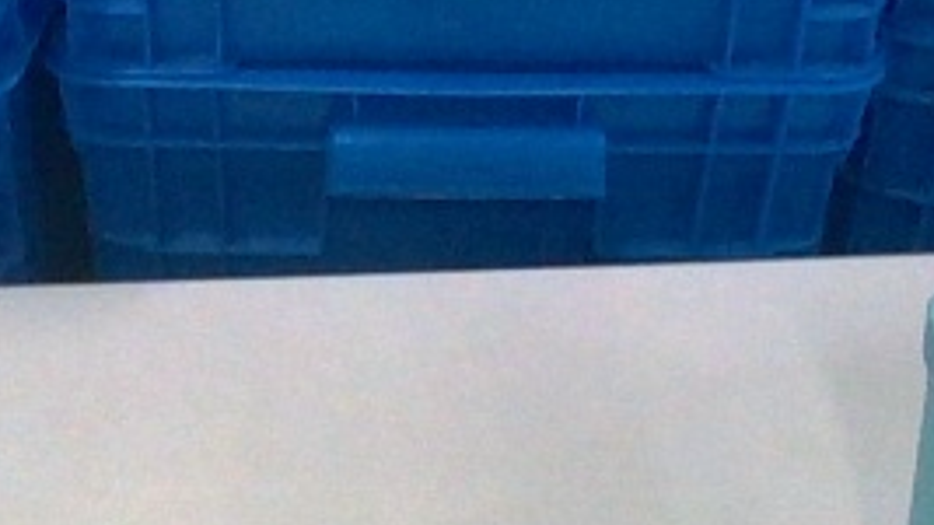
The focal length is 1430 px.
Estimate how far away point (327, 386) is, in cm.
46.2
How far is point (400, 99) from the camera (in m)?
0.529
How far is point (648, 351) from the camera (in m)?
0.475
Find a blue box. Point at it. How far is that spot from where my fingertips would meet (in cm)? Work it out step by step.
Where the fingertips would meet: pixel (501, 502), depth ~ 10.0 cm
Blue box: pixel (239, 176), depth ~ 55.1 cm
Ahead = object depth - fingertip depth = 55.1 - 10.0 = 45.1 cm
Right of the fingertips ~ -6.2 cm
Down from the fingertips ~ -2.4 cm
Distance = sqrt(ahead**2 + right**2 + down**2) = sqrt(45.1**2 + (-6.2)**2 + (-2.4)**2) = 45.6 cm
